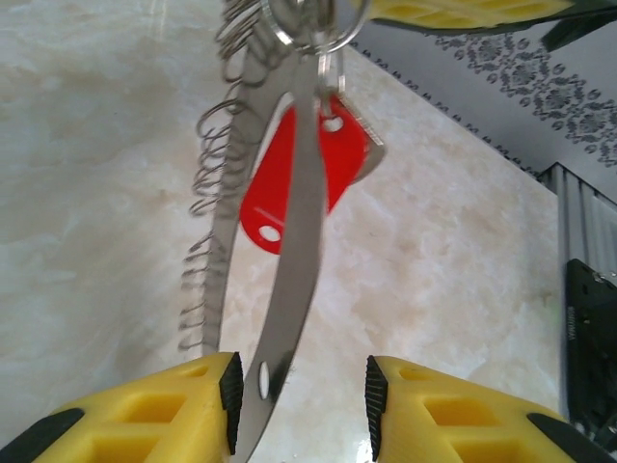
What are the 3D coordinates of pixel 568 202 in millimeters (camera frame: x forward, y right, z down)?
(525, 372, -46)

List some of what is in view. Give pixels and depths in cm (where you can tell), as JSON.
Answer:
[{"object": "key", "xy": [262, 204], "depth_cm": 10.5}, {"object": "keyring", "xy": [299, 251]}]

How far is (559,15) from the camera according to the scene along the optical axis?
0.095 metres

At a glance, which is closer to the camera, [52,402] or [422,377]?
[422,377]

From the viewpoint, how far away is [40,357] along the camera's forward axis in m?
0.196

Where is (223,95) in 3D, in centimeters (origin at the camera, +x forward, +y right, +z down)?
(36.4, -7.6, -13.4)

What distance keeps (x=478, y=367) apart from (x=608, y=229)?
38.2cm

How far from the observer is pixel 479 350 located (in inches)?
12.36

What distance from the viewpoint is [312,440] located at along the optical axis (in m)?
0.225

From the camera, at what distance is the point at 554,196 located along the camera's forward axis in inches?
20.49

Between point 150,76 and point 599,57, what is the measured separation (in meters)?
0.545

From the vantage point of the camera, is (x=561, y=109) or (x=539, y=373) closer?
(x=539, y=373)

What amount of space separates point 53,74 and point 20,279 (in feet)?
0.591

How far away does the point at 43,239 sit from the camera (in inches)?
8.98

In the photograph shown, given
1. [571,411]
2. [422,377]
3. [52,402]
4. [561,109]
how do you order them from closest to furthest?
[422,377] → [52,402] → [571,411] → [561,109]

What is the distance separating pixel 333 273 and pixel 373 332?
0.054 m

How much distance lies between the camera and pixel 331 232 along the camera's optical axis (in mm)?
322

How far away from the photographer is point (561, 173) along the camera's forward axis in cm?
56.6
